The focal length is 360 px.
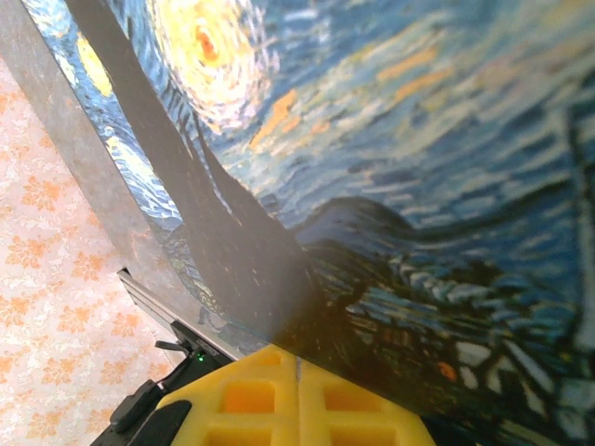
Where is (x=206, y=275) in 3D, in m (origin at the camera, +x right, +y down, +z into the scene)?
(-0.023, 0.014, 0.090)

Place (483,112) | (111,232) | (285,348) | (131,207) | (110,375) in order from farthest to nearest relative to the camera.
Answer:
1. (110,375)
2. (111,232)
3. (131,207)
4. (285,348)
5. (483,112)

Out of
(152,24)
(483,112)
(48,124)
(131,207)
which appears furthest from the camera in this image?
(48,124)

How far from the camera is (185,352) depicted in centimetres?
50.4

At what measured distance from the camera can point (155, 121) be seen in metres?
0.065

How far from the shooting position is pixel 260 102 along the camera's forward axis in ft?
0.143

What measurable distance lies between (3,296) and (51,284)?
62mm

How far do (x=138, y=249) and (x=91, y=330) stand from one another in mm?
307

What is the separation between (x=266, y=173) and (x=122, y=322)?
747 mm

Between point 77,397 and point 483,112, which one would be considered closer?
point 483,112

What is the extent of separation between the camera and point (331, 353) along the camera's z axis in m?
0.065

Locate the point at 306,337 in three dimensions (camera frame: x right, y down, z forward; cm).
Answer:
(0.1, 2.2, 6.9)

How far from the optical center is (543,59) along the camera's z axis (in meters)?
0.024

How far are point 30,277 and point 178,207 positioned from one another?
0.643 m

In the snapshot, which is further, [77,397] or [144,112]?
[77,397]

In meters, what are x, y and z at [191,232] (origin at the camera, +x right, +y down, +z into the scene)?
(-0.025, 0.003, 0.082)

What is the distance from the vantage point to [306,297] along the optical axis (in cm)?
6.1

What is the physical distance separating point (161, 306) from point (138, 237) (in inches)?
6.17

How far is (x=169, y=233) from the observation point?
9.4 cm

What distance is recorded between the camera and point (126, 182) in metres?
0.095

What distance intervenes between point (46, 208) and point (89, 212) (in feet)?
0.206

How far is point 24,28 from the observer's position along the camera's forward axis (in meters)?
0.323

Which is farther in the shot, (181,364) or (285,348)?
(181,364)
